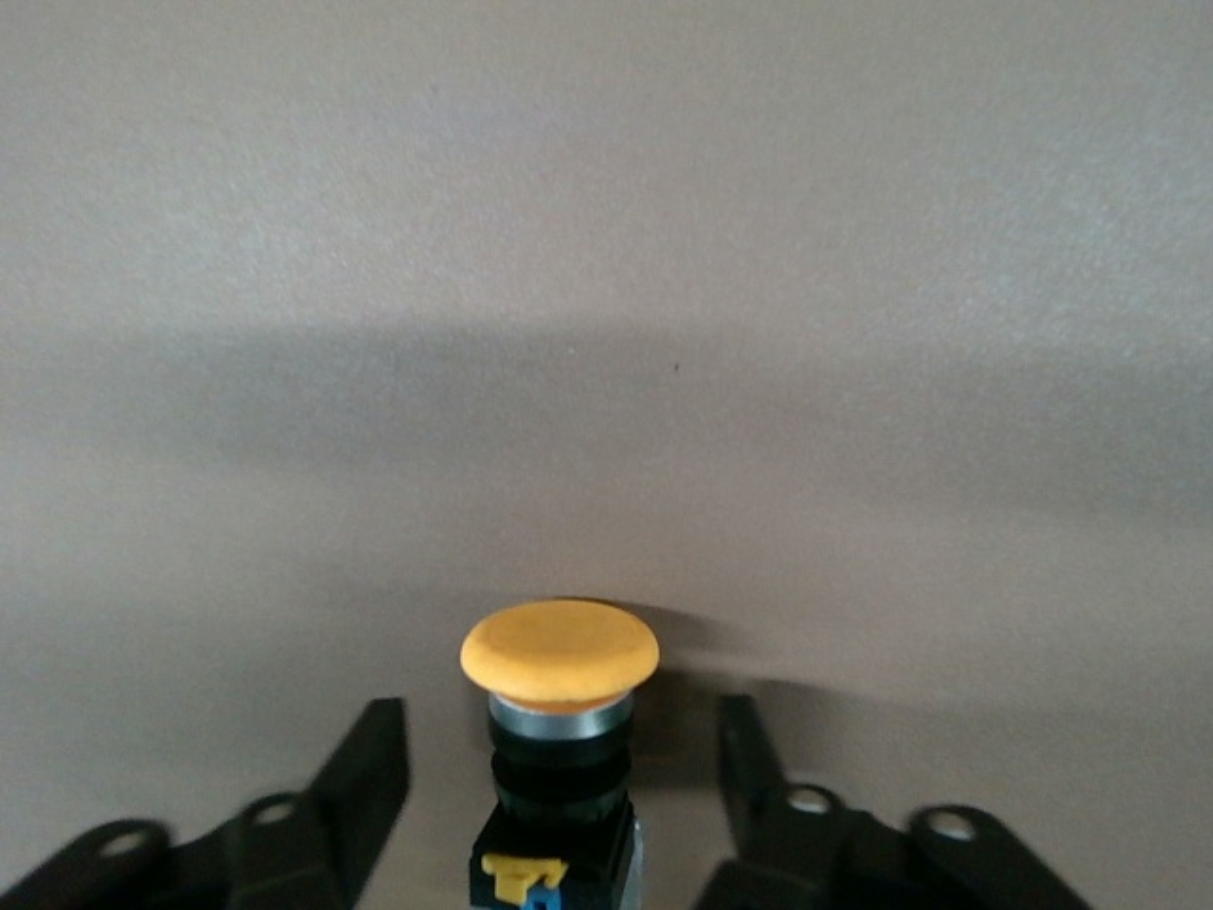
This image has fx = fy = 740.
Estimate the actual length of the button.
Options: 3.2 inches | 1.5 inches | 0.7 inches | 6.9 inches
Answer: 1.5 inches
